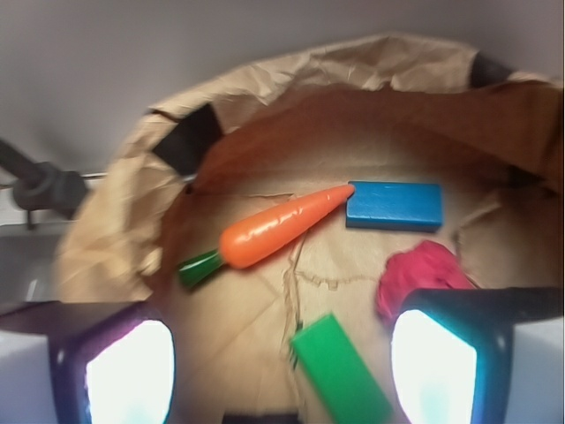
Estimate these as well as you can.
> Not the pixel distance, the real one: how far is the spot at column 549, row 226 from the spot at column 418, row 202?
8 centimeters
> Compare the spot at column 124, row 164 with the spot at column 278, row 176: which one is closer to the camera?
the spot at column 124, row 164
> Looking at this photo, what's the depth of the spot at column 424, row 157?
19 centimeters
